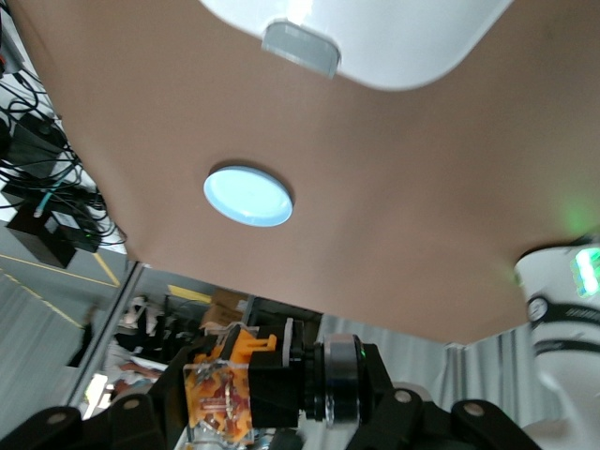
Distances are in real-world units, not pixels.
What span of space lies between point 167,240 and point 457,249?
783 millimetres

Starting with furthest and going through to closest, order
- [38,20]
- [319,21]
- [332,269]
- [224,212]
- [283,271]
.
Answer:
1. [283,271]
2. [332,269]
3. [224,212]
4. [38,20]
5. [319,21]

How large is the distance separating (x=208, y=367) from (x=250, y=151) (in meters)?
0.561

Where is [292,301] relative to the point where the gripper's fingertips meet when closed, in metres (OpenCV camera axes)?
(-0.021, 0.201, 1.102)

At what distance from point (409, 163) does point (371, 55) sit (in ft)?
1.056

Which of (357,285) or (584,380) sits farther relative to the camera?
(357,285)

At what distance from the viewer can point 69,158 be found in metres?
0.801

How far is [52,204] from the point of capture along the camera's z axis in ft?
3.158

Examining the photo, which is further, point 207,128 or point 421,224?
point 421,224

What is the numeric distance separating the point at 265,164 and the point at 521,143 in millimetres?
416

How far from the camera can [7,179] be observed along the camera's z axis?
868 mm

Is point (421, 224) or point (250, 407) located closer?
point (250, 407)

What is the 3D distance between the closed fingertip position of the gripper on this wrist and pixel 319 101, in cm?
44.3

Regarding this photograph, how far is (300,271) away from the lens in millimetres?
1045

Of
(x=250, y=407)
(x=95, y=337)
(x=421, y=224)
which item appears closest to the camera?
(x=250, y=407)

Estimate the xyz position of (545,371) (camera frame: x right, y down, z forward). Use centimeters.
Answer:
(42.3, 25.3, 62.5)

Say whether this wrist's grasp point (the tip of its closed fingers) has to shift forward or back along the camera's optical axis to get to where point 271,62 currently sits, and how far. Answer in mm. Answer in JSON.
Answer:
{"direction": "forward", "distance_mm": 329}

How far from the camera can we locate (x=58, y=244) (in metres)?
1.073

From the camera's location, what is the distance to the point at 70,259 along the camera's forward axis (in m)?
1.154

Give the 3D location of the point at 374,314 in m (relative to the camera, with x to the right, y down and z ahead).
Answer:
(0.239, 0.292, 1.201)

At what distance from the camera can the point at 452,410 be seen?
106mm

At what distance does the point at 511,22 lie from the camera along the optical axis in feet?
1.273

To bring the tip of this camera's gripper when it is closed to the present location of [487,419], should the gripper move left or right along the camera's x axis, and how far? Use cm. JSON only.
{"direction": "right", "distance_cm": 6.1}

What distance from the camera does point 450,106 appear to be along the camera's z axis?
49.1 cm

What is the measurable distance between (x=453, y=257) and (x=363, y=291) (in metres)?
0.326

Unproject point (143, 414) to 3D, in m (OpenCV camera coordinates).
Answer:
(-0.046, 0.055, 0.104)

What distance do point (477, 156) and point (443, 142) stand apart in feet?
0.190
